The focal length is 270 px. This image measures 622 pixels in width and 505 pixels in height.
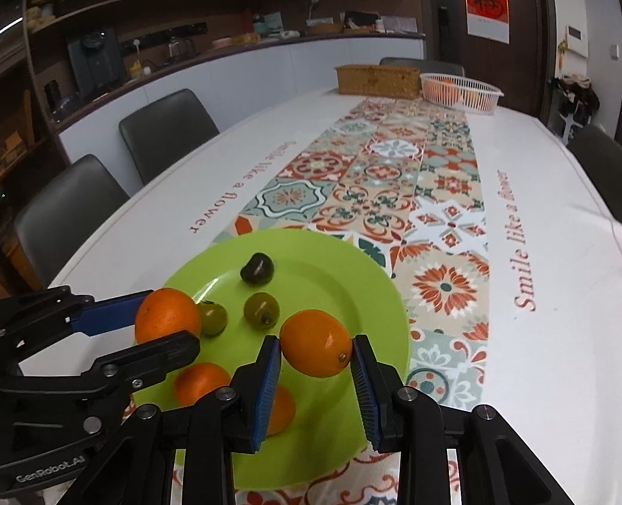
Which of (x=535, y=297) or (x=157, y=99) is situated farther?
(x=157, y=99)

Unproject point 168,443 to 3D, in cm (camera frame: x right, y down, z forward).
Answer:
(-4.4, 5.7, 5.8)

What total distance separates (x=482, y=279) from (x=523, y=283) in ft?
0.16

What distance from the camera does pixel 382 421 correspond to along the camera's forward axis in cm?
6.7

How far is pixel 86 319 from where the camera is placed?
4.24 inches

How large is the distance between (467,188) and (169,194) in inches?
18.54

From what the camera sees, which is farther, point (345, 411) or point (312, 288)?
point (312, 288)

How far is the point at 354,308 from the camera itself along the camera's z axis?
0.20 meters

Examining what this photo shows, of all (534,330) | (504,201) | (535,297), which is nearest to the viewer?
(534,330)

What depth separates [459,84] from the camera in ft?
2.29

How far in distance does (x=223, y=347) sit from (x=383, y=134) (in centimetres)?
45.7

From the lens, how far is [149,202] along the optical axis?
0.42m

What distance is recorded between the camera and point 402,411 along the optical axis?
0.07 meters

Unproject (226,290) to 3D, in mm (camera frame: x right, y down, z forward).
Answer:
(-77, 34, 235)

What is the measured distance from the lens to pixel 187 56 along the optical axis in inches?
44.62

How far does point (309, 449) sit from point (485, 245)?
0.818 feet

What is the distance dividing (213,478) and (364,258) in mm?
196

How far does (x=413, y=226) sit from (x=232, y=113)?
1293mm

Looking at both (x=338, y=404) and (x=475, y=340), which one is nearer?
(x=338, y=404)

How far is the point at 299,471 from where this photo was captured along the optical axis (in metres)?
0.11

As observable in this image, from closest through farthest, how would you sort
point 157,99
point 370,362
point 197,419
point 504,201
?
point 197,419
point 370,362
point 504,201
point 157,99

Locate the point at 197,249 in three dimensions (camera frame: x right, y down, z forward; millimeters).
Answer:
(-133, -5, 298)

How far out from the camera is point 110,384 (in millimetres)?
71
